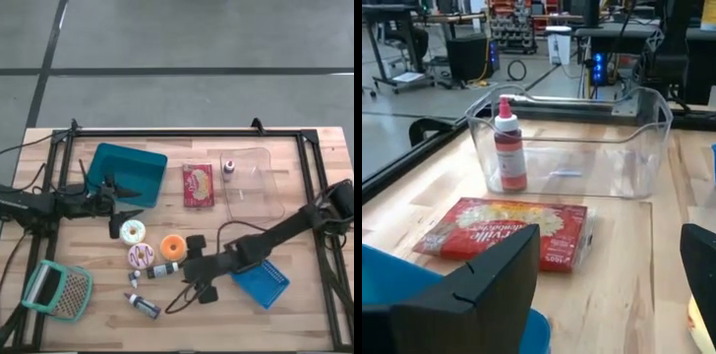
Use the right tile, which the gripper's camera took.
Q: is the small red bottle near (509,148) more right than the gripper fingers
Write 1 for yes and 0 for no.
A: 0
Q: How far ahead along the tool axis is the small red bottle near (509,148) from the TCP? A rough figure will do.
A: Close to 276 mm.
